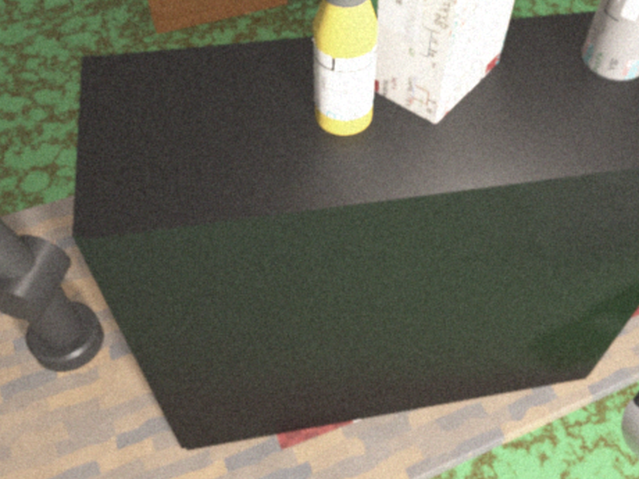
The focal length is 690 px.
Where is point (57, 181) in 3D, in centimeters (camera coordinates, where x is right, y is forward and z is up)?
(-75.1, 203.8, 16.8)

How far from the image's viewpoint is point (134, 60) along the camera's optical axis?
22.02 inches

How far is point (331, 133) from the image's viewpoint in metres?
0.511

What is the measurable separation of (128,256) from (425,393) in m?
0.421

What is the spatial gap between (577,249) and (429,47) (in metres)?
0.224

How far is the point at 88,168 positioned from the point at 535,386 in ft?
1.907

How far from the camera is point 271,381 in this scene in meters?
0.677

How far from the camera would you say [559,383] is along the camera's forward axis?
0.826 m

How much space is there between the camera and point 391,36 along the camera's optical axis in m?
0.487

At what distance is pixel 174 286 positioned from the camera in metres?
0.517

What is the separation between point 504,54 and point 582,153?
0.389 feet

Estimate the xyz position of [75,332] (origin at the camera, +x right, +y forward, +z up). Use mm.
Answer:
(-285, 828, -109)

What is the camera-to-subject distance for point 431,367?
28.24 inches

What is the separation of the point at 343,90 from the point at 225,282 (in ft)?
0.551

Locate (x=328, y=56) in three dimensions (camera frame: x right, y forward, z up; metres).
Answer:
(0.006, 0.456, 0.121)

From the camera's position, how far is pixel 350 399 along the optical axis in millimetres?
749

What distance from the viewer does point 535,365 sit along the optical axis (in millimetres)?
765
